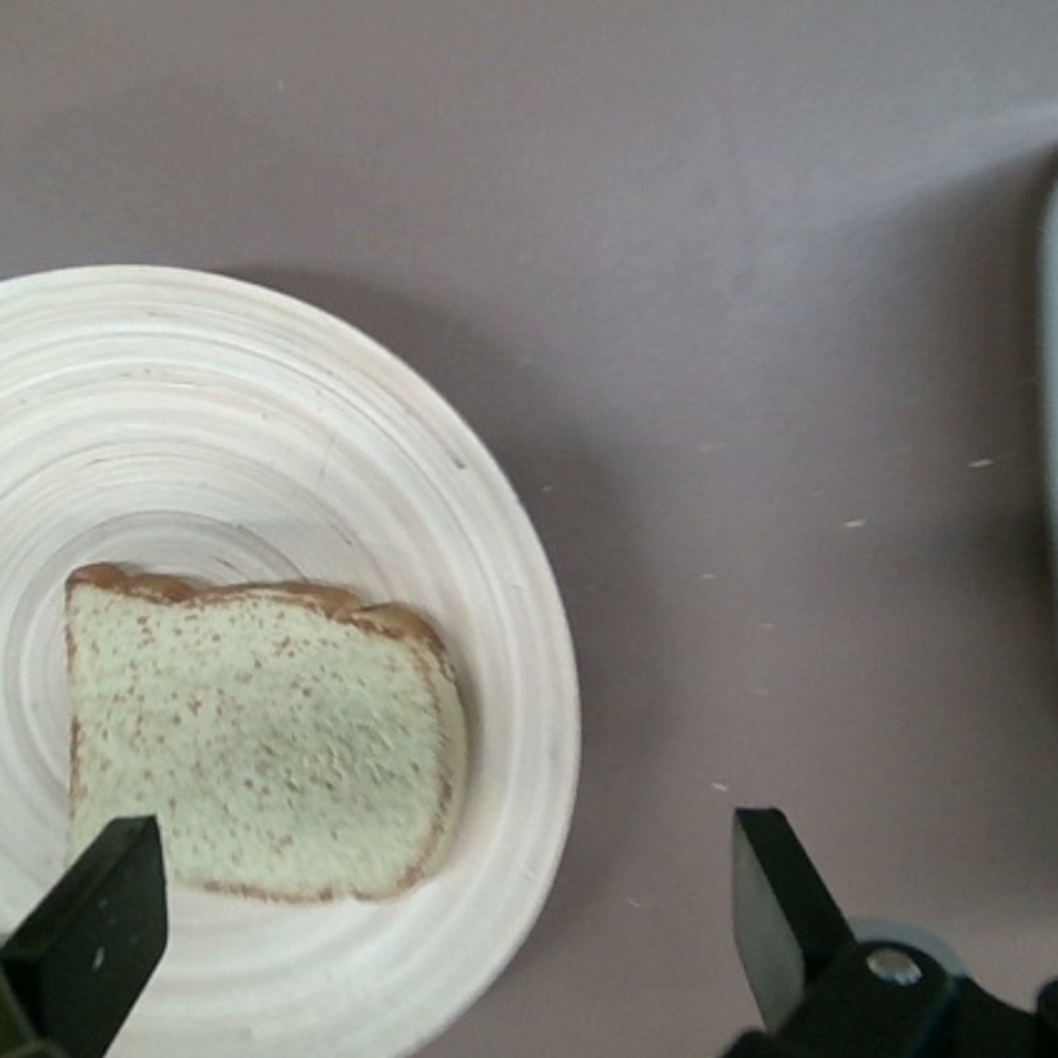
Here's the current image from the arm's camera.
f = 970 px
How wide is the bread seen at (x=283, y=722), so I know how far to open the claw?

5.7 inches

depth of the bread seen at (x=283, y=722)

13.3 inches

I want to know how far the plate seen at (x=183, y=422) is from the camera.

13.3 inches

